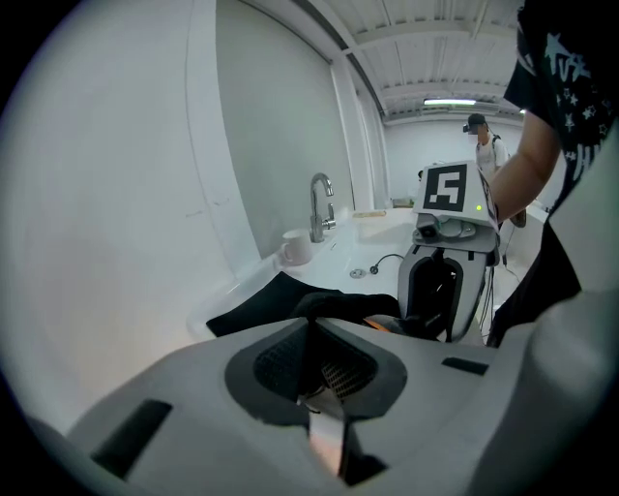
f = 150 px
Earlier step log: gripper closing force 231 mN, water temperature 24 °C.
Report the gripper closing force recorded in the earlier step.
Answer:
231 mN
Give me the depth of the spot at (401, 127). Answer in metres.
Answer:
The spot at (401, 127) appears at a camera distance of 2.965 m.
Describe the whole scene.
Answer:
A gripper's wide-angle camera looks along a white basin with a curved faucet, a pale mug and some dark cloth. Another grey gripper carrying a black-and-white square marker is held by a person in dark printed clothing on the right. Farther back, someone in a dark cap stands in a bright room with a white ceiling.
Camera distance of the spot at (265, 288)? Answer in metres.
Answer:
The range from the camera to the spot at (265, 288) is 0.361 m.
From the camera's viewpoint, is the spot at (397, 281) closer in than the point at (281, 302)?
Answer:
no
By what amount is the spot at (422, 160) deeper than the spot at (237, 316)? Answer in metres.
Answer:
The additional distance from the camera to the spot at (422, 160), beyond the spot at (237, 316), is 2.769 m.
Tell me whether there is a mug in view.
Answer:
Yes, there is a mug in view.
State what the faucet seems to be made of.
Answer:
Shiny metal, probably chrome-plated
